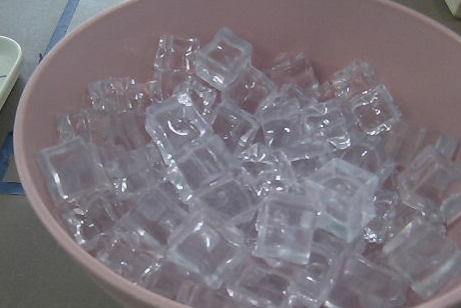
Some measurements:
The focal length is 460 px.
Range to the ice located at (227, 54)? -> Its depth is about 25.1 centimeters.
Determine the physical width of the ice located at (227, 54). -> Probably around 3.2 centimeters.
